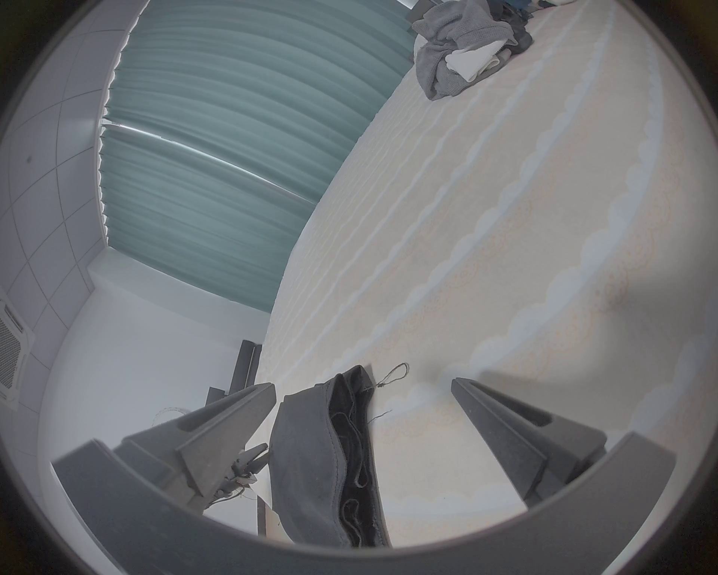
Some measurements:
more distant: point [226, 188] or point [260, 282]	point [260, 282]
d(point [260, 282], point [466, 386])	2.36m
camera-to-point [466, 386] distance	0.08m
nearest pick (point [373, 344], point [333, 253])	point [373, 344]
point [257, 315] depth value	2.36m
